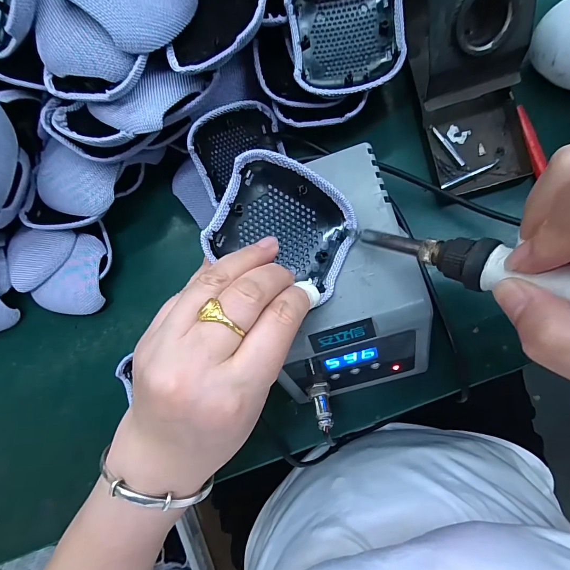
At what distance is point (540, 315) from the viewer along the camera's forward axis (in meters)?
0.118

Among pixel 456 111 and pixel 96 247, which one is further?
pixel 96 247

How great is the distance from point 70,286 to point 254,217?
0.224 metres

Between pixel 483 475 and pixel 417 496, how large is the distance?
0.077 meters

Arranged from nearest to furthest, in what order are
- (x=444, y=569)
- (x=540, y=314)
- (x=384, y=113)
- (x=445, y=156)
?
1. (x=540, y=314)
2. (x=444, y=569)
3. (x=445, y=156)
4. (x=384, y=113)

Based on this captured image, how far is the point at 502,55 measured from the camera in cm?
24.8

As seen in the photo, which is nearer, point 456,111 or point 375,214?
point 375,214

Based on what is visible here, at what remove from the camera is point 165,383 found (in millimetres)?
147

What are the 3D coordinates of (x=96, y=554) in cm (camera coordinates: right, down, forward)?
(-11.6, 16.8, 20.5)

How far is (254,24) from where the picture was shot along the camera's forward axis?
230 millimetres

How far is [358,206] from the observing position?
0.227 metres

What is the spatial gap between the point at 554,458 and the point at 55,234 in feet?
2.047

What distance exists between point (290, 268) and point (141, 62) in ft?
0.563

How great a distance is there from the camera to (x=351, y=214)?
0.708ft

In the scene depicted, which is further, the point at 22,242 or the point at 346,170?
the point at 22,242

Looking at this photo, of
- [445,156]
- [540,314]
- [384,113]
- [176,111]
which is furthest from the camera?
[384,113]

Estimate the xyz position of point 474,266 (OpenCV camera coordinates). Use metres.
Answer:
(0.082, -0.007, 0.145)

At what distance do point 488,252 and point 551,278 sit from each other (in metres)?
0.025

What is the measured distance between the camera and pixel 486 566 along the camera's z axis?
0.170m

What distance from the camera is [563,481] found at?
39.6 cm

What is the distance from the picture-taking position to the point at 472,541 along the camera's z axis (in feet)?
0.621

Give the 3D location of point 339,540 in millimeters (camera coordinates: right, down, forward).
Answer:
(47, 223, 276)

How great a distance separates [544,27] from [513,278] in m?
0.248
